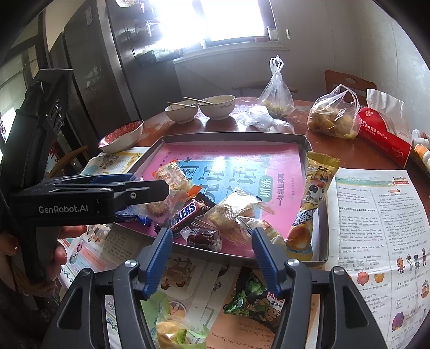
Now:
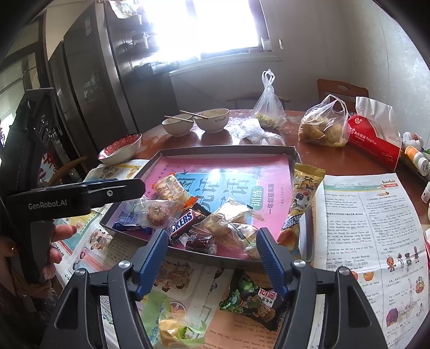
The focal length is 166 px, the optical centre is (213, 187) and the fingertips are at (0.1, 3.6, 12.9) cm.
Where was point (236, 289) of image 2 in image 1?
[242, 290]
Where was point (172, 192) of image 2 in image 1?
[173, 180]
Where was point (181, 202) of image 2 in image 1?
[184, 191]
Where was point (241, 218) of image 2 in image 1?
[250, 210]
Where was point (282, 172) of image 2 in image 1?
[292, 162]
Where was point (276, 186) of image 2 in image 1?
[286, 176]
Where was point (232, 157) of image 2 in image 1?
[239, 144]
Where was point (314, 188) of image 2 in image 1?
[329, 180]
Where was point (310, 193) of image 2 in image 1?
[325, 185]
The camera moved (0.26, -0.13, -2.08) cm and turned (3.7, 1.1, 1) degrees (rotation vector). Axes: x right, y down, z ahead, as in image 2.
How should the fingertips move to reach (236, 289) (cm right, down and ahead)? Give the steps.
Same point in image 1: (242, 290)
Lens distortion: noticeable, but triangulation still works here
Corrected for the turn = (242, 290) rotated by (-3.7, -1.1, -1) degrees = (242, 305)
Shift in y = 305 - 289 = 16 px
Pixels from centre = 305 - 187 = 118 px
Depth = (focal length * move down - pixels from centre * move ahead) / shift = (166 * (-0.13) - 118 * (-2.08)) / 16 = (-21.58 - (-245.44)) / 16 = 223.86 / 16 = 14.0 cm
Right of the camera ≈ 2.3 cm
Down from the camera ≈ 10.0 cm
From the fingertips = (right, down, depth) - fingertips = (2.3, 10.0, 14.0) - (0.1, 3.6, 12.9) = (2.2, 6.4, 1.1) cm
If I closed now, would that point be between the fingertips? no
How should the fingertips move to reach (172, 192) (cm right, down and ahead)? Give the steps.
Same point in image 1: (173, 180)
Lens distortion: small
Corrected for the turn = (173, 180) rotated by (-3.7, -1.1, -1) degrees = (170, 191)
Shift in x = 170 - 172 = -2 px, too small to triangulate
Depth ≈ 25.5 cm
Right of the camera ≈ -6.5 cm
Down from the camera ≈ 0.7 cm
From the fingertips = (right, down, depth) - fingertips = (-6.5, 0.7, 25.5) - (0.1, 3.6, 12.9) = (-6.6, -2.9, 12.6) cm
If I closed now, would that point be between the fingertips? no
